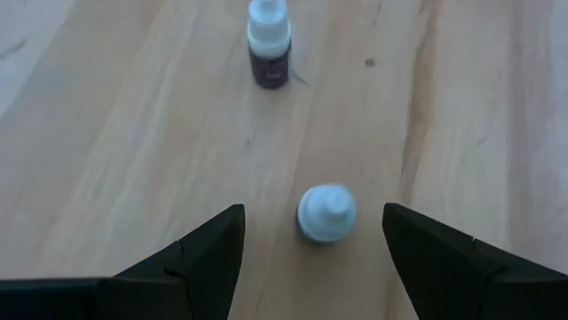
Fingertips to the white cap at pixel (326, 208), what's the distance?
0.026m

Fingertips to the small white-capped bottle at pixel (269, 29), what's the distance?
0.071m

